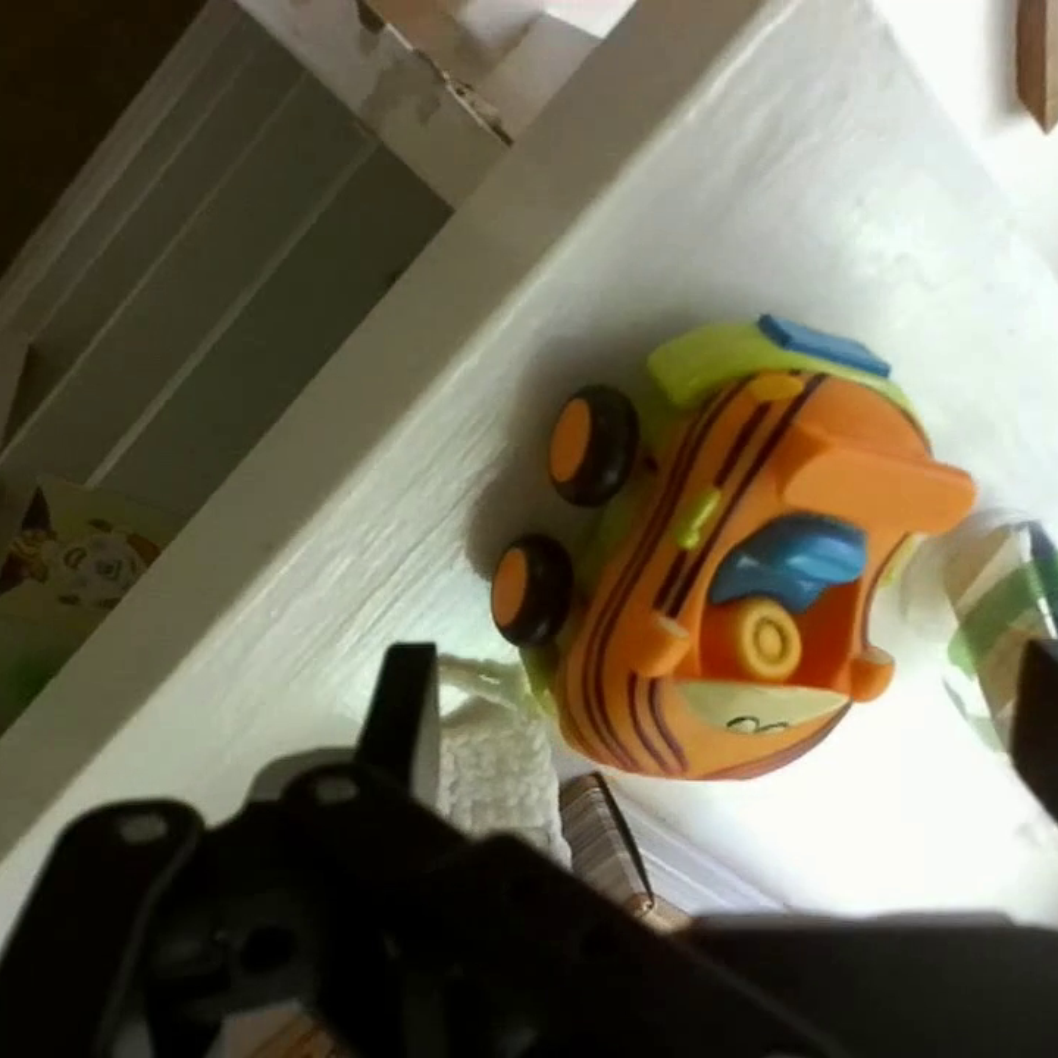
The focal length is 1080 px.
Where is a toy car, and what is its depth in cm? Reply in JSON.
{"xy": [769, 487], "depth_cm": 23.6}
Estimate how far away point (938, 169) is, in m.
0.266
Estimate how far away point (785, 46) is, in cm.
23.9
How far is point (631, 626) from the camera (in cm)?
24.9
